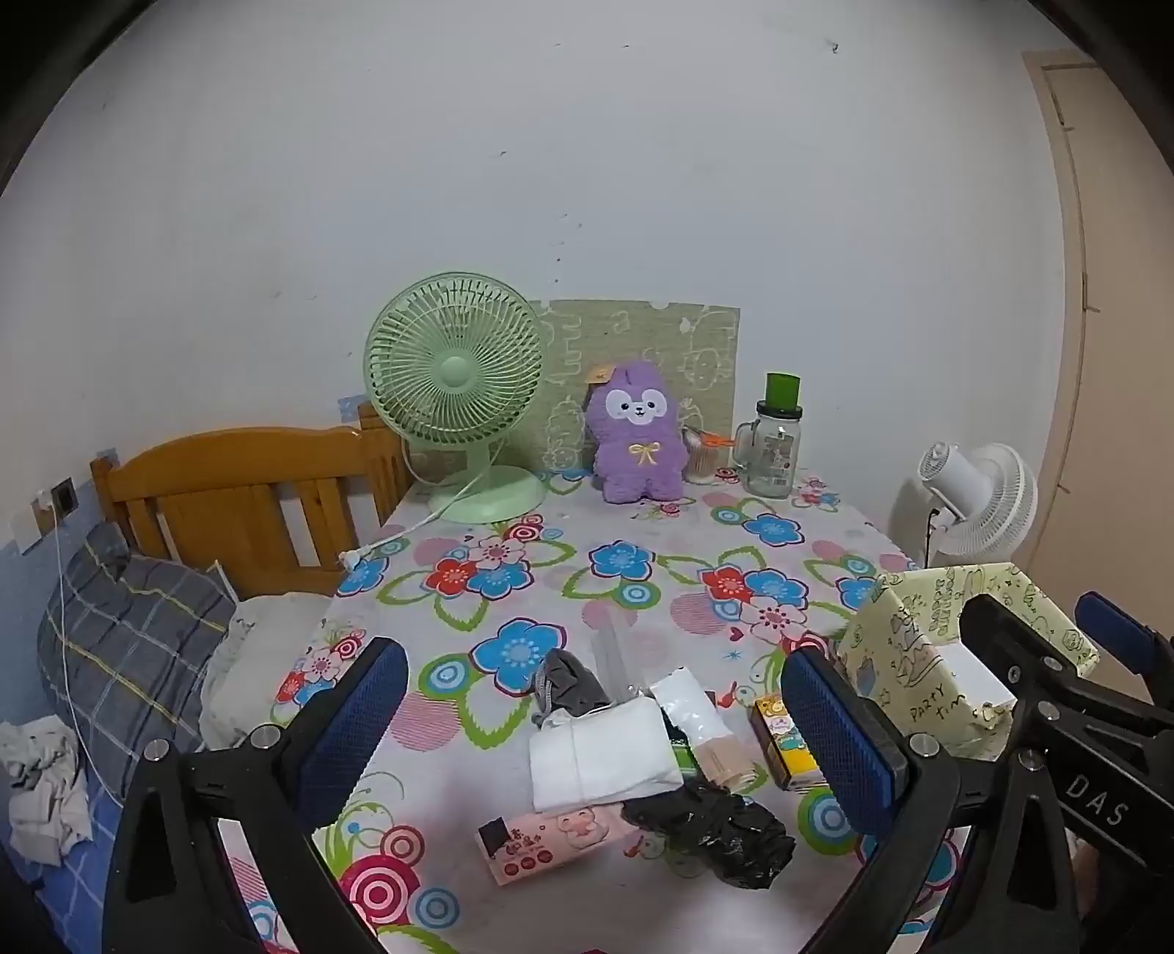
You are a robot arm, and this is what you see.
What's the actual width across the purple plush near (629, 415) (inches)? Just about 4.8 inches.
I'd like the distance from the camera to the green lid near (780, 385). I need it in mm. Looks like 599 millimetres.
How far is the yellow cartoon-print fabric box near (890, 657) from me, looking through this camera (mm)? Its depth is about 260 millimetres.
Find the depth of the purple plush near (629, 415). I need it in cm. That's 63.6 centimetres.
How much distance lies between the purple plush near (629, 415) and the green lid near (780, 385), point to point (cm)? I get 22.7 centimetres.
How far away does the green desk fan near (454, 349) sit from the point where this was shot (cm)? I'd say 45.3 centimetres.
